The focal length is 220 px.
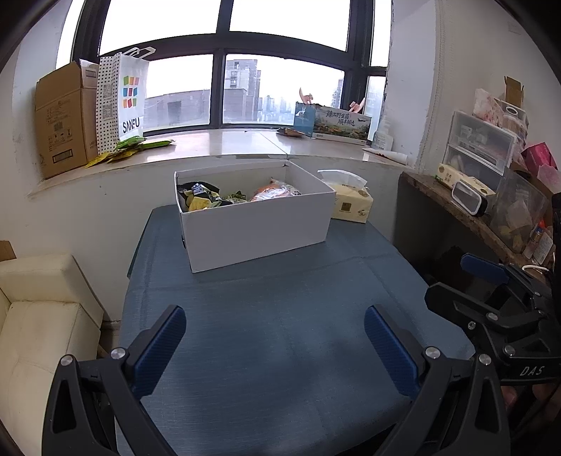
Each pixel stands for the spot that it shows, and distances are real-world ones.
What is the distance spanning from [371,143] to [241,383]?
1.12 meters

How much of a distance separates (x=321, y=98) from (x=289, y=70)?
0.786 feet

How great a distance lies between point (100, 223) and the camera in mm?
494

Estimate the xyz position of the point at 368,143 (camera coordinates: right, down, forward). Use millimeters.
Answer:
(445, -436, 984)

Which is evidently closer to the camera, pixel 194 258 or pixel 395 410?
pixel 395 410

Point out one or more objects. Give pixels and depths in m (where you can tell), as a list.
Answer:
- blue table (273, 345): 0.260 m
- cluttered shelf (492, 196)
- cream sofa (37, 317)
- white box (259, 231): 0.374 m

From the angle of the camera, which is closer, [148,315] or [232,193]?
[148,315]

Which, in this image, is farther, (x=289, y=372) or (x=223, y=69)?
(x=223, y=69)

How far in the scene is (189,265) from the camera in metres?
0.35

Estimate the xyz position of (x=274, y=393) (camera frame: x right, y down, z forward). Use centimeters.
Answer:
(-0.6, 19.5, 20.4)

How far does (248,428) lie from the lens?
0.529ft

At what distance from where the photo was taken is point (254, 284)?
351mm

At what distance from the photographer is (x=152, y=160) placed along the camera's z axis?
0.49 metres

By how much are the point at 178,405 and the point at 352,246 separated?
0.44 m

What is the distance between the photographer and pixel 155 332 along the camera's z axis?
77 mm

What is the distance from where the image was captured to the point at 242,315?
0.30 m

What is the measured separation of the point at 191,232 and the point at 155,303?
130 mm

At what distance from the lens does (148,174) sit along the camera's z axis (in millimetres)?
486
